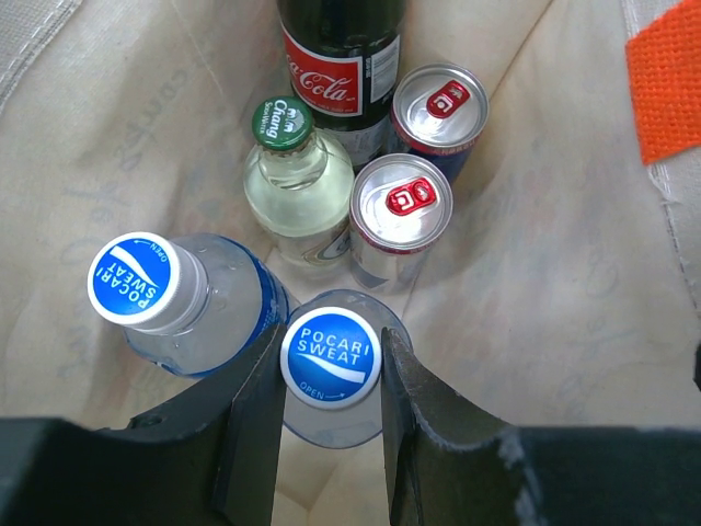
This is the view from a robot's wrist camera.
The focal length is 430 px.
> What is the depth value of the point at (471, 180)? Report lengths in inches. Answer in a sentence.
It's roughly 11.5 inches from the lens.
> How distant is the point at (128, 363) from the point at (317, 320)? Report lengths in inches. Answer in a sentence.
I get 4.6 inches.
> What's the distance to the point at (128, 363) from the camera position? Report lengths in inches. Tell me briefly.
Depth: 7.5 inches.
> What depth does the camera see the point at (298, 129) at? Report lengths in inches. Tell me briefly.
7.3 inches, roughly.
